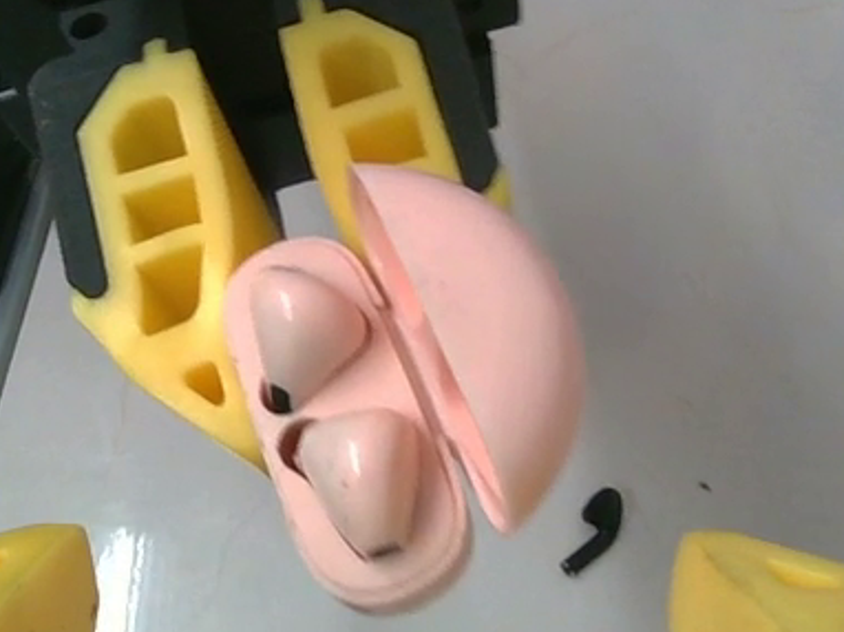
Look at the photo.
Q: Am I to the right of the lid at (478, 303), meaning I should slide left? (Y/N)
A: N
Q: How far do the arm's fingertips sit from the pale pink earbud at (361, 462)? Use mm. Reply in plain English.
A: Straight-line range from the fingertips to the pale pink earbud at (361, 462): 12 millimeters.
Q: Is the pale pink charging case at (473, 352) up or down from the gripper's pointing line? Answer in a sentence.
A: To aim directly at the pale pink charging case at (473, 352), the end effector must shift, in its own frame, up.
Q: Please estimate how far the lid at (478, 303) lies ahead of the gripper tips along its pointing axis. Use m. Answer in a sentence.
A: Ignoring sideways offset, the lid at (478, 303) is ahead of the fingertips along the gripper's axis by 0.011 meters.
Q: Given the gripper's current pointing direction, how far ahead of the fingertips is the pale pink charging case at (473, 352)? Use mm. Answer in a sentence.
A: Ignoring sideways offset, the pale pink charging case at (473, 352) is ahead of the fingertips along the gripper's axis by 7 millimeters.
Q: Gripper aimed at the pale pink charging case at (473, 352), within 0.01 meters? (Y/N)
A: N
